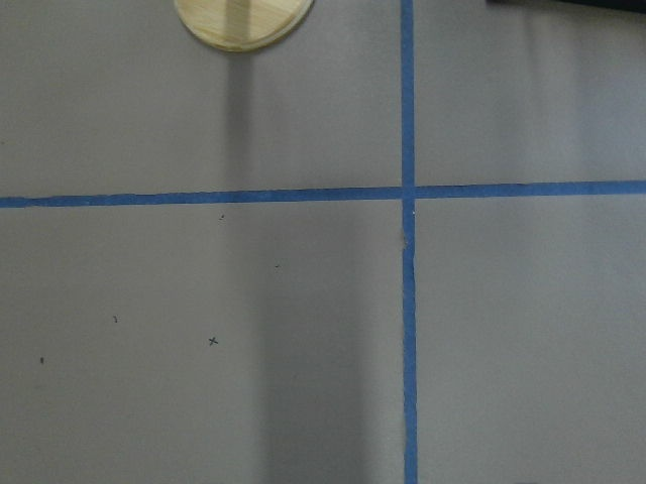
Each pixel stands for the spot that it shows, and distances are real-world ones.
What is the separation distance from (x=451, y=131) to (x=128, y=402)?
0.361 metres

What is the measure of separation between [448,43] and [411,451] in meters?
0.331

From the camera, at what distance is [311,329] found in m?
0.388

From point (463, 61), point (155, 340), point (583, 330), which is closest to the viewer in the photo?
point (583, 330)

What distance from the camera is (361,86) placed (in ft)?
1.291

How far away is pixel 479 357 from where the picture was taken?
1.198 ft

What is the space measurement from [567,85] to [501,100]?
0.051 meters

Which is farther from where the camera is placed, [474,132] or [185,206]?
[185,206]

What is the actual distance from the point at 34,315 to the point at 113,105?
0.679ft

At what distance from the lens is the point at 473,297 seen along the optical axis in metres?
0.369

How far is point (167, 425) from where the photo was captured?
1.321ft

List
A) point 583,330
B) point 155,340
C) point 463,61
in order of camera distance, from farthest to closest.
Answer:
point 155,340 > point 463,61 > point 583,330

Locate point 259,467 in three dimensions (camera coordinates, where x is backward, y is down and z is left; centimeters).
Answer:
(-38.8, 18.9, 5.3)

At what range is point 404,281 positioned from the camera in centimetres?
37.8

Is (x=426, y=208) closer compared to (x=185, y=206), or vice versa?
(x=426, y=208)

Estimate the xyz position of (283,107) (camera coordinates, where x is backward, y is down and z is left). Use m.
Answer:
(-0.403, -0.115, 0.036)

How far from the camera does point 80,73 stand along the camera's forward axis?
437 mm

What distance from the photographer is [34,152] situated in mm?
440

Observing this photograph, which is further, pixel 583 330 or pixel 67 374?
pixel 67 374

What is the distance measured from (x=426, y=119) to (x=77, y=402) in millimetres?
393

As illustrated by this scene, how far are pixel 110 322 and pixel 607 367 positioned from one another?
16.14 inches

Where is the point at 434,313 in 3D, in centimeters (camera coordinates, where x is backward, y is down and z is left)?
(-37.3, 5.8, -8.8)

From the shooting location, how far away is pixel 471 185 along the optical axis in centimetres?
37.4
